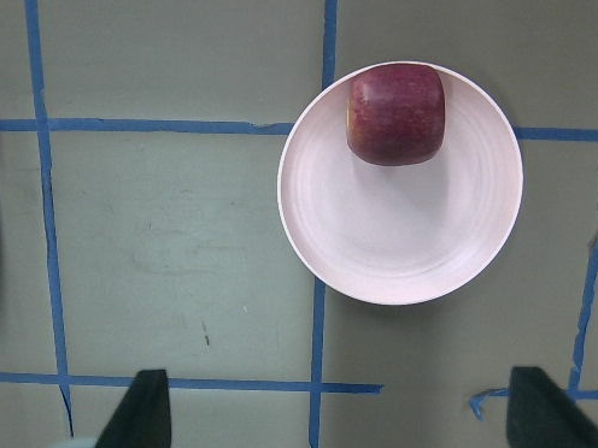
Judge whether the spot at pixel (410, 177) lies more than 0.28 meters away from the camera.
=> yes
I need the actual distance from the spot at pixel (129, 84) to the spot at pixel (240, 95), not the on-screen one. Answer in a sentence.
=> Taking depth into account, the spot at pixel (129, 84) and the spot at pixel (240, 95) are 9.2 centimeters apart.
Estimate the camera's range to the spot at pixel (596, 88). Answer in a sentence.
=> From the lens, the spot at pixel (596, 88) is about 46.3 centimeters away.
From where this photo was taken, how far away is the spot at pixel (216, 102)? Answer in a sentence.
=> The spot at pixel (216, 102) sits 47.1 centimeters from the camera.
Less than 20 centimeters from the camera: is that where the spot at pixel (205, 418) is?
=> no
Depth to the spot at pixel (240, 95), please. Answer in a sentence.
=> The distance between the lens and the spot at pixel (240, 95) is 47.0 centimeters.
